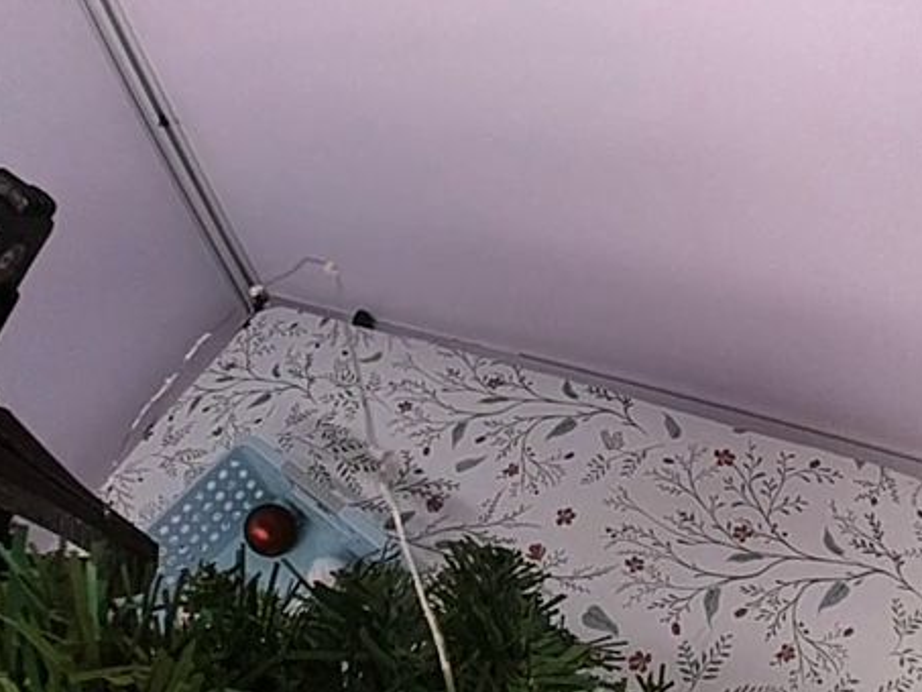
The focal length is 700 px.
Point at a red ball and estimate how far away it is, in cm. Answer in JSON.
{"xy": [269, 524], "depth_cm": 58.8}
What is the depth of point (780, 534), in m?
0.496
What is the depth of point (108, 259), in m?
0.747
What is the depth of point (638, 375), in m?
0.645
